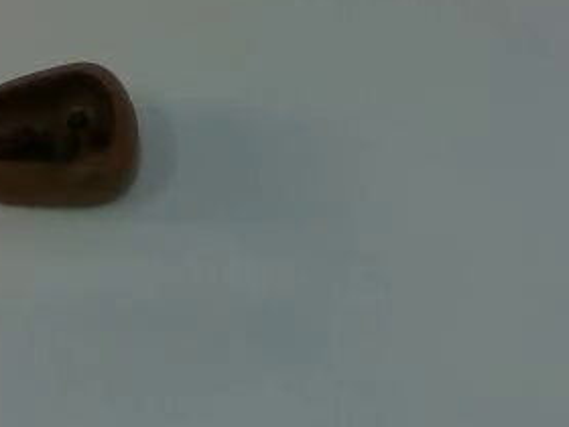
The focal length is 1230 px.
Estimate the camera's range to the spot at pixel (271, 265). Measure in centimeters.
51.3 centimeters
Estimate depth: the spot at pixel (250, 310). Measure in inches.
19.5 inches
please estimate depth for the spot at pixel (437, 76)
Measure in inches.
23.4 inches
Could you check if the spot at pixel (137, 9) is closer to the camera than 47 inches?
yes
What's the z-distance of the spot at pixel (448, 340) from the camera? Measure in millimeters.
483 millimeters
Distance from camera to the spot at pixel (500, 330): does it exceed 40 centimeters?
yes
